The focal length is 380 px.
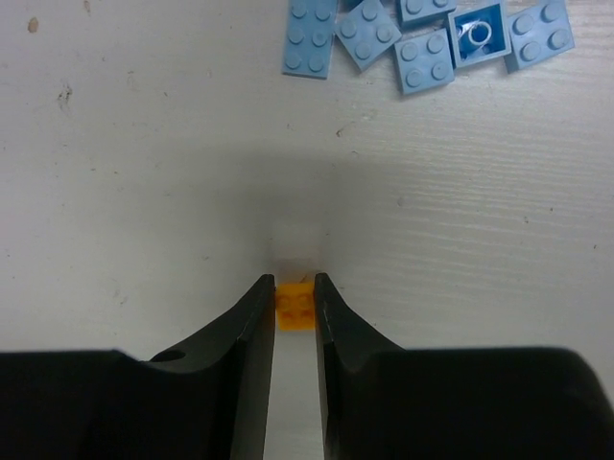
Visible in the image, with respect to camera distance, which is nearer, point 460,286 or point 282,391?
point 460,286

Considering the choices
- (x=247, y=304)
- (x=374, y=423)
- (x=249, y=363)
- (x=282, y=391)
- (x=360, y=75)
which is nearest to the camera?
(x=374, y=423)

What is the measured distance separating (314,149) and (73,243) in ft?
0.379

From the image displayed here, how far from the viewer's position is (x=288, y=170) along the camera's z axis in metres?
0.143

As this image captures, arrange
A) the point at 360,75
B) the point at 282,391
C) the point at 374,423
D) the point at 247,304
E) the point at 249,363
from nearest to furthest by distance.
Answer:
1. the point at 374,423
2. the point at 249,363
3. the point at 247,304
4. the point at 360,75
5. the point at 282,391

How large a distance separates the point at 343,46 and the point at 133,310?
0.141m

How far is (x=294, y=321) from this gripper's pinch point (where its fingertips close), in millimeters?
15

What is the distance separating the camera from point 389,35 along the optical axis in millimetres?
116

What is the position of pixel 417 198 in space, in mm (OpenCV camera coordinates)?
(40, -12, 139)

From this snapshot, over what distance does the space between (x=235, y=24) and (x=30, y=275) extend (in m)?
0.147

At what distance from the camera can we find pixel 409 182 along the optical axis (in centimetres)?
13.8

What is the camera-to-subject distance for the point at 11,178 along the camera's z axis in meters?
0.162

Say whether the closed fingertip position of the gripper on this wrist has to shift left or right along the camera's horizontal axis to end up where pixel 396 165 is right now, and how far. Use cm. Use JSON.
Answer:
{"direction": "right", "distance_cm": 3.7}

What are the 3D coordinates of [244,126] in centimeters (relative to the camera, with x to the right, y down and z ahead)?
(-2.4, -3.9, 14.1)

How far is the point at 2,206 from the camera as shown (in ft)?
0.548

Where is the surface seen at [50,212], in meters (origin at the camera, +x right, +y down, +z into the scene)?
(-0.113, -0.009, 0.164)

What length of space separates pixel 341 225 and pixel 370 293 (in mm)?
30

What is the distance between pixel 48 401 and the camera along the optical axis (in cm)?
3.1

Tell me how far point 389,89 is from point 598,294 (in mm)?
107

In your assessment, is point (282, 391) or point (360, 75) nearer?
point (360, 75)

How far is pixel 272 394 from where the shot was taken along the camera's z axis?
17.3cm

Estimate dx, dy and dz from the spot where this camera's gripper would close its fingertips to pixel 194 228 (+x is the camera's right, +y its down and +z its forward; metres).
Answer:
(-0.042, -0.021, 0.007)

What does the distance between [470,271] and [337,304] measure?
0.065m

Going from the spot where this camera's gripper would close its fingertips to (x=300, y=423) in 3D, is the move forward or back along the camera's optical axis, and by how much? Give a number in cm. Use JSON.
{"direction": "forward", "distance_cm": 2.5}

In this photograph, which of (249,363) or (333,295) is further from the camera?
(333,295)

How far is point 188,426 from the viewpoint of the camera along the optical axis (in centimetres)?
5.1

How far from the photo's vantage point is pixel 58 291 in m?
0.175
